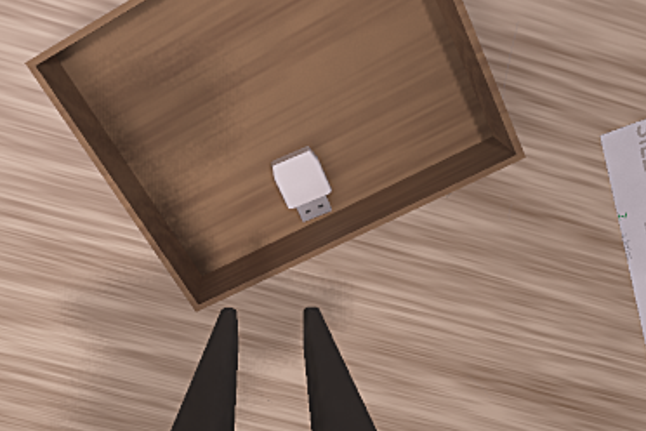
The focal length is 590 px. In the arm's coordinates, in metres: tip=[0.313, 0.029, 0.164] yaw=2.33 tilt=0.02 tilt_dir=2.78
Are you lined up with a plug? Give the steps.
Plug: at (303, 183)
Where the gripper would land: (261, 185)
Gap right in the image ≈ 0.018 m
Gap up in the image ≈ 0.003 m
Image right, in the arm's axes = (cos(yaw), sin(yaw)) = (cos(2.33), sin(2.33)) = (-0.688, 0.725)
Image up, in the arm's axes = (-sin(yaw), cos(yaw)) = (-0.725, -0.688)
Move = gap right * image right + gap up * image up = 0.018 * (-0.688, 0.725) + 0.003 * (-0.725, -0.688) = (-0.015, 0.011) m
Goal = tip + move = (0.313, 0.029) + (-0.015, 0.011) = (0.298, 0.040) m
Distance to move = sqrt((-0.015)^2 + 0.011^2) = 0.019 m
Lined up (within 0.02 m)? 0.019 < 0.02, so yes
